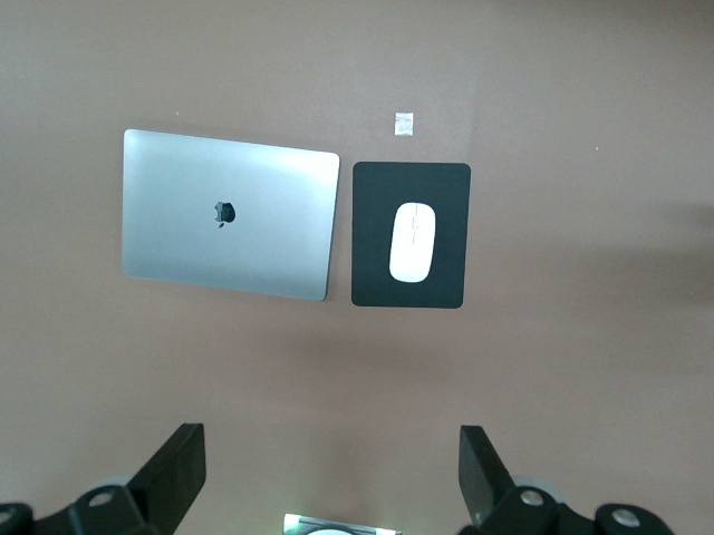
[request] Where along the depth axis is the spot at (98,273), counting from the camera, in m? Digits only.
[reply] 0.647
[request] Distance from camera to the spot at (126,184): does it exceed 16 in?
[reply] Yes
